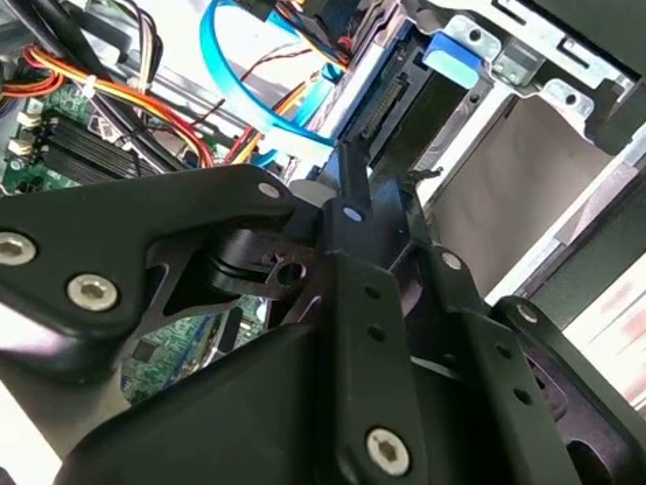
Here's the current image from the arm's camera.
I want to know how far the linkage @ (x=355, y=309) is from the camera.
1) 2 cm
2) 3 cm
3) 5 cm
4) 9 cm
Answer: 4
Say how much deeper point (x=305, y=86) sits than point (x=422, y=160).
1) 7 cm
2) 13 cm
3) 26 cm
Answer: 1
Quick one: depth of point (x=286, y=357)?
1) 16 cm
2) 8 cm
Answer: 2
Quick one: depth of point (x=484, y=152)?
1) 54 cm
2) 31 cm
3) 157 cm
4) 92 cm
Answer: 2
Compute the depth of point (x=49, y=129) in camera coordinates.
1) 61 cm
2) 32 cm
Answer: 2
